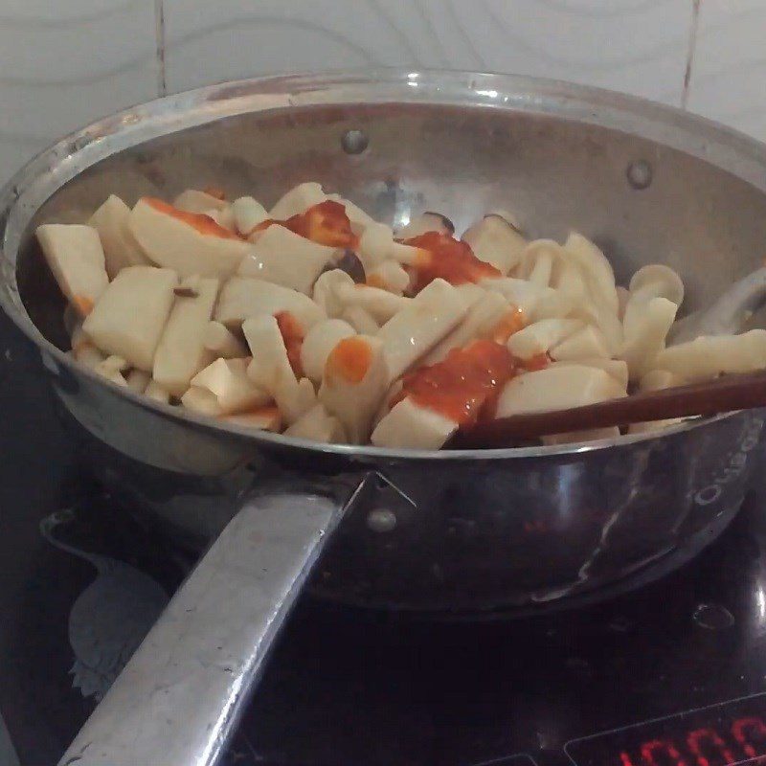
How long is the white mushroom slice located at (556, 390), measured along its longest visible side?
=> 4.6 centimeters
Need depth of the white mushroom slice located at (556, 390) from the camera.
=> 55.4 centimeters
